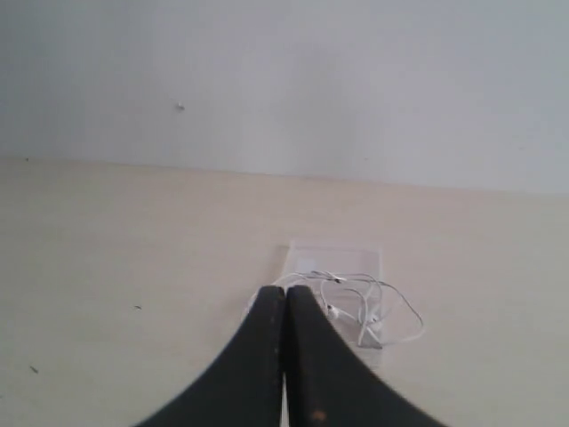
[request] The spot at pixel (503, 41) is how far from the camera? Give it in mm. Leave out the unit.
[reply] 581
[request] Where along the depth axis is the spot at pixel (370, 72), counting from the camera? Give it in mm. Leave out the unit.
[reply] 653
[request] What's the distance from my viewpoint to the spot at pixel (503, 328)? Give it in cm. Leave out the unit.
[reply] 41.1
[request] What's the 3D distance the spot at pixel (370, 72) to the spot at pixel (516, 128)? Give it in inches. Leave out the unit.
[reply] 8.7
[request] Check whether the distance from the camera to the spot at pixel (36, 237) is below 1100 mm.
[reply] yep
